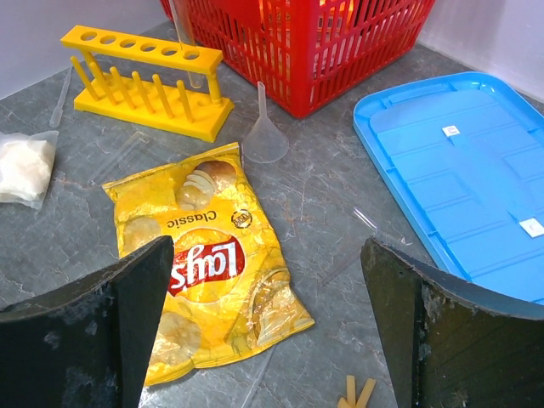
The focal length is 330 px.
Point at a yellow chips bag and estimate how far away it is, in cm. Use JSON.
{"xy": [231, 305], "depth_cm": 33.3}
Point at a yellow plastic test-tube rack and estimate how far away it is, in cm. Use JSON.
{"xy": [176, 110], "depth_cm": 47.8}
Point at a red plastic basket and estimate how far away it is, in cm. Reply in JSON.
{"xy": [276, 42], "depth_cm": 38.3}
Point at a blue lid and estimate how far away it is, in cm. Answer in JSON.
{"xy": [454, 142], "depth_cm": 43.5}
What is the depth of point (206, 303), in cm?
33.2
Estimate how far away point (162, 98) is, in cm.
44.2
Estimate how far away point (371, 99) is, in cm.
47.2
